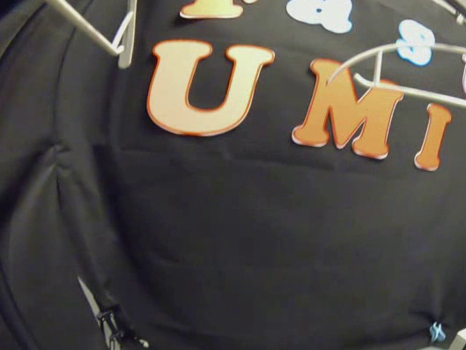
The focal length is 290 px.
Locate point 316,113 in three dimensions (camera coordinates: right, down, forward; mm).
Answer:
(225, -207, 769)

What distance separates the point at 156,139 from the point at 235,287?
54.3 cm

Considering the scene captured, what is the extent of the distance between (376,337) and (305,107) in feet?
3.42

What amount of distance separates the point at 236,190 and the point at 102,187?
0.40 metres

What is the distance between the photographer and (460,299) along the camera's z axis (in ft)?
2.83

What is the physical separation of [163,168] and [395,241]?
0.79 m

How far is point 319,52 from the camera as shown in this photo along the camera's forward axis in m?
0.76

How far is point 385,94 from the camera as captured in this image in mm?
760

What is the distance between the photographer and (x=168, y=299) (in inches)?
31.41

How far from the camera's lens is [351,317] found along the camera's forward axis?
835mm

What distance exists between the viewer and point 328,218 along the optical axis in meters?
0.79

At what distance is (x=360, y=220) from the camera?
31.50 inches

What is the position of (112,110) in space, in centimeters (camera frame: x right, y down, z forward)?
(-35.7, -22.1, 74.4)

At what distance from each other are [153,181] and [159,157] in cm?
7.6

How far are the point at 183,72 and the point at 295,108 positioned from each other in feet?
1.11

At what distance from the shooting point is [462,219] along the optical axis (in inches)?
32.33

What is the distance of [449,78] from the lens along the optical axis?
75.4 cm

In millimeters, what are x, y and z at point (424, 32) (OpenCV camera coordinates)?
(575, -621, 708)
